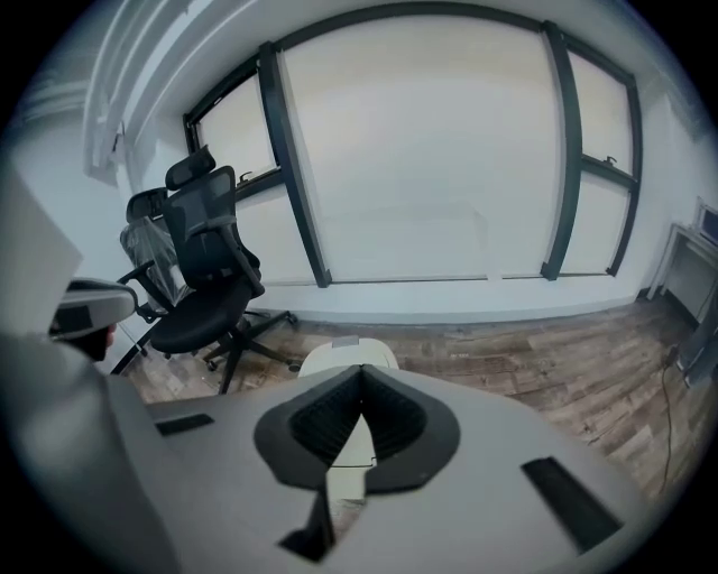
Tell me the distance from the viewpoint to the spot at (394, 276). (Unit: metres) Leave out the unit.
1.186

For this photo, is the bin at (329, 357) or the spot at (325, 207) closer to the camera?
bin at (329, 357)

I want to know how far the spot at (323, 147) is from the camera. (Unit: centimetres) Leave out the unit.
82.5

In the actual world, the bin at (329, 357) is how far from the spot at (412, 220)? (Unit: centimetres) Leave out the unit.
88.3

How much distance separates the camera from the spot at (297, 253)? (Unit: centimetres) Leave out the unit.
124.6

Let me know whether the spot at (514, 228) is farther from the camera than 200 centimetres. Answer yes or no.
no

